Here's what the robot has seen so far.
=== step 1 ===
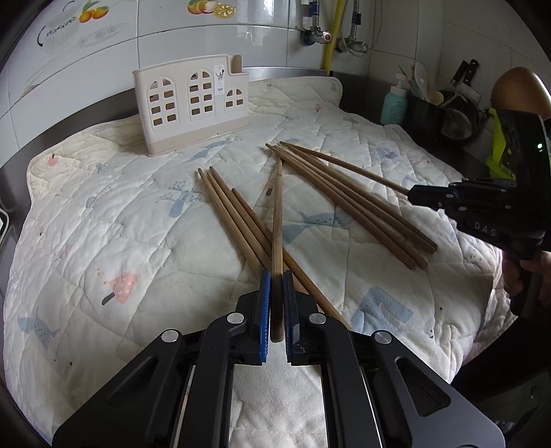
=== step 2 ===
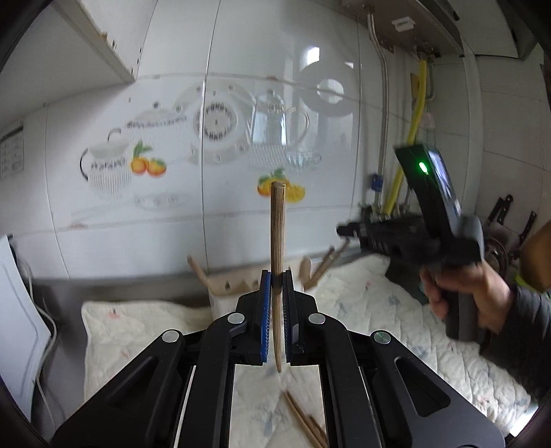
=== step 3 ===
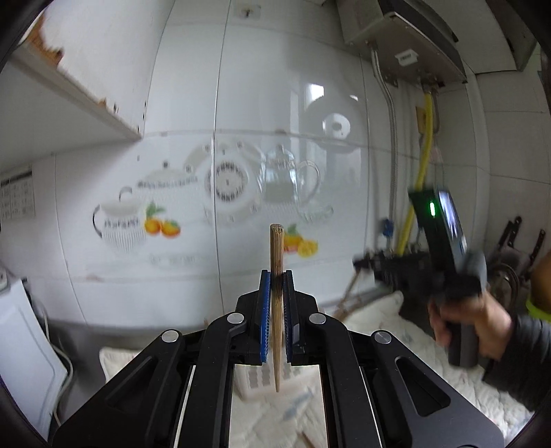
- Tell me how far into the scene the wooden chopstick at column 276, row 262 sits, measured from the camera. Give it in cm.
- 13.2 cm
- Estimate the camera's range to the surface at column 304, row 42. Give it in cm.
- 33.5 cm
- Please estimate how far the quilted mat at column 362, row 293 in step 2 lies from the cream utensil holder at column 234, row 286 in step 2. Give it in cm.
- 35.0 cm
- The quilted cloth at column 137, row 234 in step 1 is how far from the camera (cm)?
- 16.4 cm
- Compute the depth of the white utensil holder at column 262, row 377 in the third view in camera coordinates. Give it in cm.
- 29.0 cm
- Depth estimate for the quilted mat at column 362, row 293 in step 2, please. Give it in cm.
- 51.3 cm
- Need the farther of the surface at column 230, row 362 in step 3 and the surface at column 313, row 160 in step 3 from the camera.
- The surface at column 313, row 160 in step 3
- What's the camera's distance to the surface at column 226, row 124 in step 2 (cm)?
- 32.3 cm
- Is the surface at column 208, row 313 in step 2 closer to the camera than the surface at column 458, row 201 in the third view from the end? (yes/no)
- No
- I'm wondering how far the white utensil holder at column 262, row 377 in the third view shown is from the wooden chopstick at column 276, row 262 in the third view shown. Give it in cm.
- 28.7 cm
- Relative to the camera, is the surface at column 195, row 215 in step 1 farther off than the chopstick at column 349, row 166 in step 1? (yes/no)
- No
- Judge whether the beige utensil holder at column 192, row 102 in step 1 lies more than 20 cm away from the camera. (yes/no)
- Yes
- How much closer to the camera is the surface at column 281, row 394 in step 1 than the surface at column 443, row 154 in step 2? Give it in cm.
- 40.0 cm
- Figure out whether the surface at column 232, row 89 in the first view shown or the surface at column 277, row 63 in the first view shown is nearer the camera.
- The surface at column 232, row 89 in the first view shown
